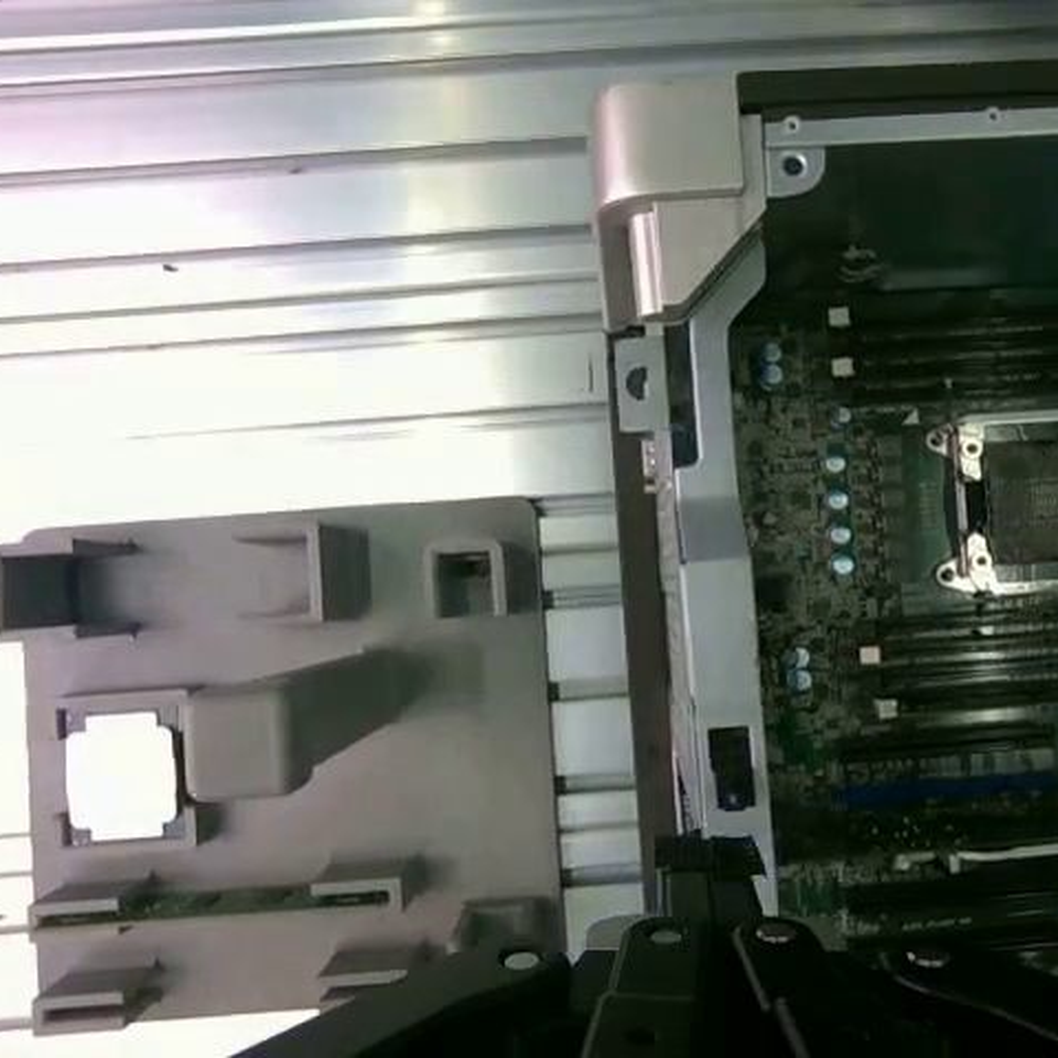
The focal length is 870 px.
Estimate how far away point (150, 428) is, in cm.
37.3
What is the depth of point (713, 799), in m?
0.207
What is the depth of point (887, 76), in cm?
21.4
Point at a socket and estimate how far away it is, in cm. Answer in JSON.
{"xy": [1045, 488], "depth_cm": 36.1}
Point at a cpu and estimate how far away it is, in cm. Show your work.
Location: (120, 783)
Opposite edges: (120, 715), (125, 838)
Size in the image = √((125 − 120)² + (838 − 715)²) = 123 px
Physical size ≈ 5.0 cm
Depth = focal length × physical size ÷ size in the image = 870 × 5.0 ÷ 123 = 35.4 cm
